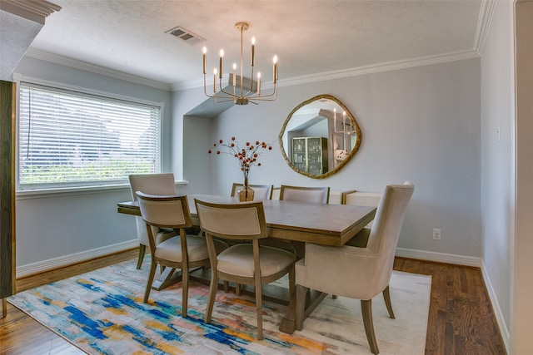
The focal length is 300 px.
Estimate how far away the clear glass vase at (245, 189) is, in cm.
269.3
